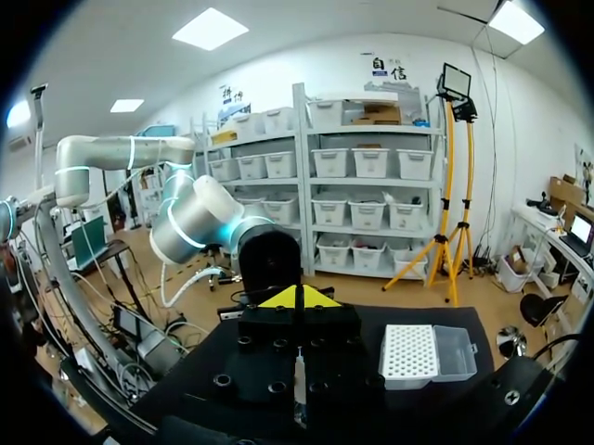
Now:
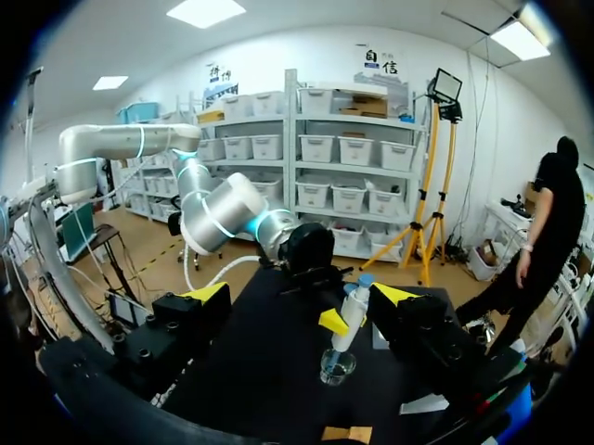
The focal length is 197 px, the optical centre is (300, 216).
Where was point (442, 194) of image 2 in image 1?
[466, 201]
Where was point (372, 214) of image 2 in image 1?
[394, 229]
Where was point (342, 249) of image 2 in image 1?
[363, 269]
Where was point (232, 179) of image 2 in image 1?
[197, 183]
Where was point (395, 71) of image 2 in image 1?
[404, 77]
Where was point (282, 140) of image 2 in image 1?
[295, 156]
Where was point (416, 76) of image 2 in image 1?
[425, 79]
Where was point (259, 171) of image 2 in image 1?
[275, 190]
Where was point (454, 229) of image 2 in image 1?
[481, 239]
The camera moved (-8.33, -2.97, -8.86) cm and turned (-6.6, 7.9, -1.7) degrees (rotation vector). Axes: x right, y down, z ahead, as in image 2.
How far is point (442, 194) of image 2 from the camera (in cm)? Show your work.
Match in image 1: (466, 201)
Lens distortion: too large to triangulate
Depth ≈ 144.0 cm
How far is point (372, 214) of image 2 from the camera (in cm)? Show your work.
Match in image 1: (394, 229)
Lens distortion: too large to triangulate
Depth ≈ 168.1 cm
